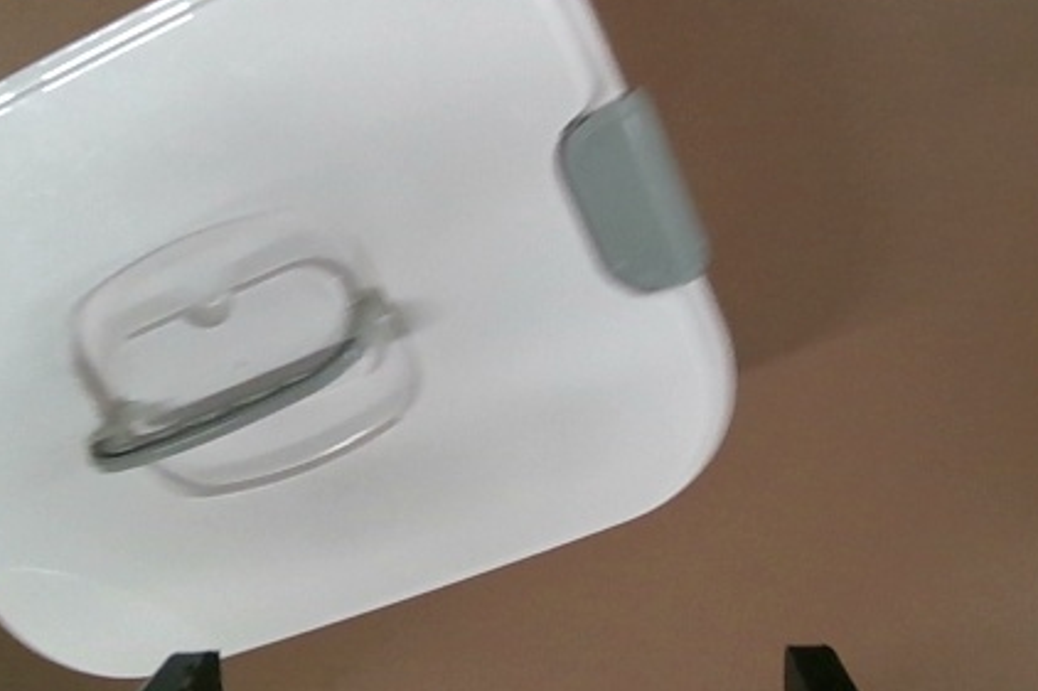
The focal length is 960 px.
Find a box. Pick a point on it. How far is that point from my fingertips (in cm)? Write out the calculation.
Where the fingertips would meet: at (503, 667), depth ≈ 16.4 cm
Box: at (343, 148), depth ≈ 32.1 cm
Forward = object depth - fingertip depth = 32.1 - 16.4 = 15.7 cm
Right of the fingertips ≈ -6.4 cm
Down from the fingertips ≈ -11.8 cm
Total distance = sqrt(forward^2 + right^2 + down^2) = sqrt(15.7^2 + (-6.4)^2 + (-11.8)^2) = 20.7 cm
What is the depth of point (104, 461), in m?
0.339
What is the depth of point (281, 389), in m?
0.337
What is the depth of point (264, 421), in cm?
36.4
